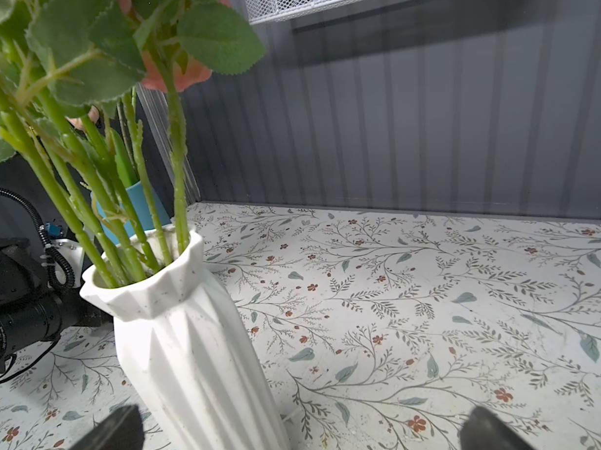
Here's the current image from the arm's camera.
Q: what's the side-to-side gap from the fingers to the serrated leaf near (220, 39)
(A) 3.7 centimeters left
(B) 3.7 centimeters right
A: (A) 3.7 centimeters left
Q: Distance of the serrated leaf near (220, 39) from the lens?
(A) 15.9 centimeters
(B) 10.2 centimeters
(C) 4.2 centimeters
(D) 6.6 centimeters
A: (A) 15.9 centimeters
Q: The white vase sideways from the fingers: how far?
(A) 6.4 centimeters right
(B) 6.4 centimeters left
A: (B) 6.4 centimeters left
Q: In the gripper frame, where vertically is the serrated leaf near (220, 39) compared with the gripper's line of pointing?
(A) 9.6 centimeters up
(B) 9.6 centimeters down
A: (A) 9.6 centimeters up
